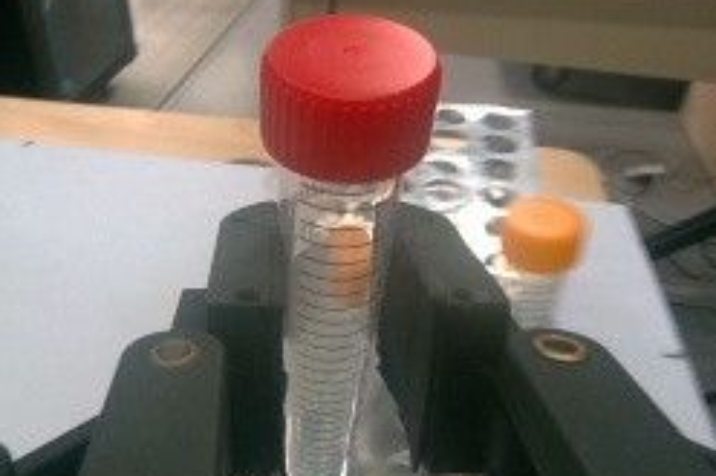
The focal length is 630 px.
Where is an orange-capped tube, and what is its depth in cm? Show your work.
Location: (544, 229)
Opposite edges: (509, 262), (575, 262)
Size in the image = 575 - 509 = 66 px
True size: about 1.6 cm
Depth = focal length * true size / size in the image = 630 * 1.6 / 66 = 15.3 cm
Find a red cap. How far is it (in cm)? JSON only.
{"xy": [333, 148], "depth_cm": 6.5}
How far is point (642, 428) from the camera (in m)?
0.060
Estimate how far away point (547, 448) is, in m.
0.063
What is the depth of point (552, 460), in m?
0.061
